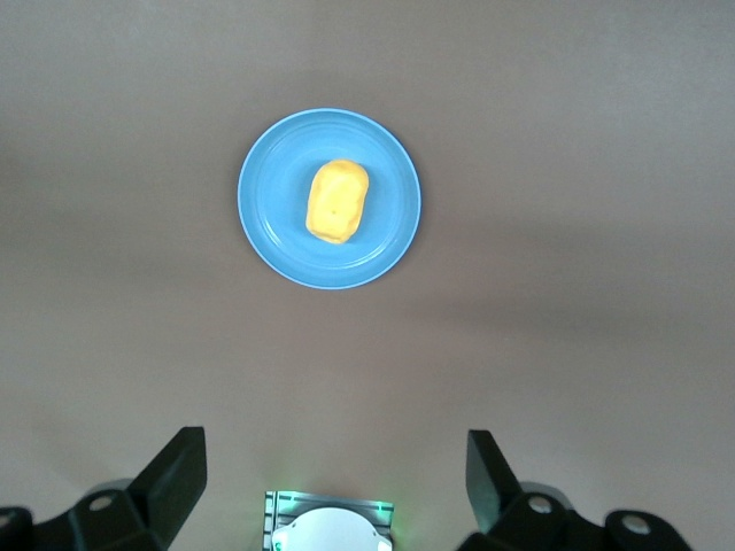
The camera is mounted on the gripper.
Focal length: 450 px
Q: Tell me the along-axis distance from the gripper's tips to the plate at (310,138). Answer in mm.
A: 335
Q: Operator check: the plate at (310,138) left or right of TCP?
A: left
